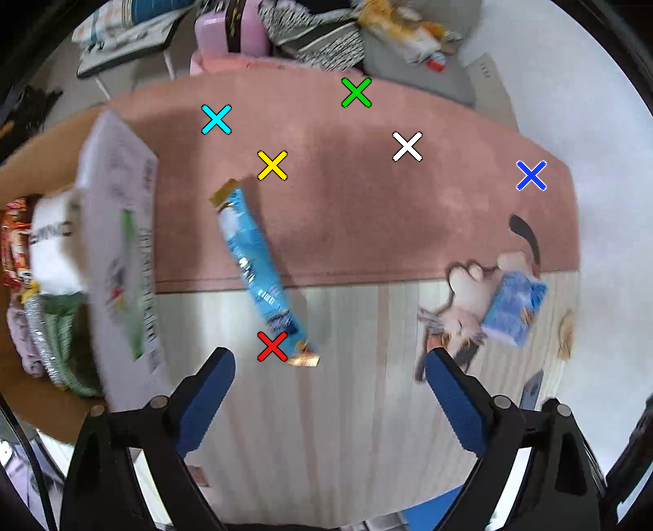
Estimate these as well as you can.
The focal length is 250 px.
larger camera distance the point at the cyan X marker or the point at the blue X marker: the point at the blue X marker
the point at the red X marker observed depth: 21.9 cm
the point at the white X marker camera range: 23.1 cm
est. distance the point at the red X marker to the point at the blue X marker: 45.4 cm
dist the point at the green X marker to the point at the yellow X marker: 12.6 cm
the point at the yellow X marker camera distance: 20.4 cm
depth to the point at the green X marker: 21.2 cm
